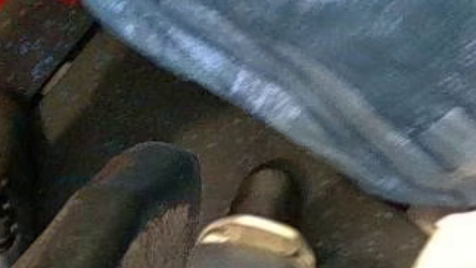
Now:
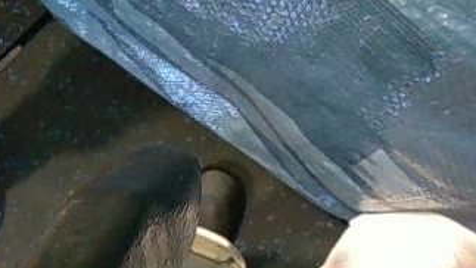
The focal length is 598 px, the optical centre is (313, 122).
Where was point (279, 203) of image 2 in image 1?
[335, 198]
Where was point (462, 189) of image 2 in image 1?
out of view
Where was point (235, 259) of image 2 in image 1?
[301, 253]
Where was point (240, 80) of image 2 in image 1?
[297, 55]
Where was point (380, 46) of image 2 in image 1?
out of view
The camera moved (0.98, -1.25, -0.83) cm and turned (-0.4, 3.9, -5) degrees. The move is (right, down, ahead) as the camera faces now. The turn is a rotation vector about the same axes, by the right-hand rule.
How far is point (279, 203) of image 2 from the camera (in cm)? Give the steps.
Same point in image 1: (335, 198)
Lens distortion: small
Without the rotation = (335, 198) rotated by (0.4, -3.9, 5) degrees = (288, 194)
Shift in x = 288 − 279 = 9 px, too small to triangulate
Estimated depth ≈ 62.0 cm
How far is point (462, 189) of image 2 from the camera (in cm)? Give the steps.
Same point in image 1: out of view, so can't triangulate
Estimated depth ≈ 21.1 cm
